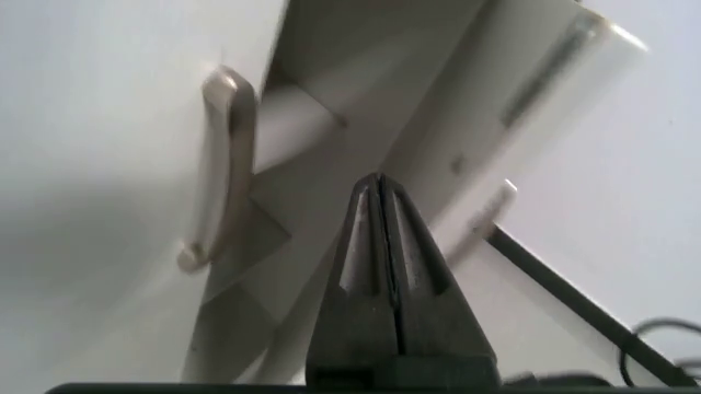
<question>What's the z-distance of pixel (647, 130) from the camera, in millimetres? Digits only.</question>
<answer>752</answer>
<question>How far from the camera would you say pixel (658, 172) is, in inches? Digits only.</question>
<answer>30.5</answer>
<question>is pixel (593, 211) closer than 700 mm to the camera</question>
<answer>no</answer>
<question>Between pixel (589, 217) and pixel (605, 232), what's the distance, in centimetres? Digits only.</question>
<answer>5.3</answer>
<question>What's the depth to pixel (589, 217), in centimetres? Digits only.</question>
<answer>87.5</answer>
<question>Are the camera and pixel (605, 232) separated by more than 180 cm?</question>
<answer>no</answer>
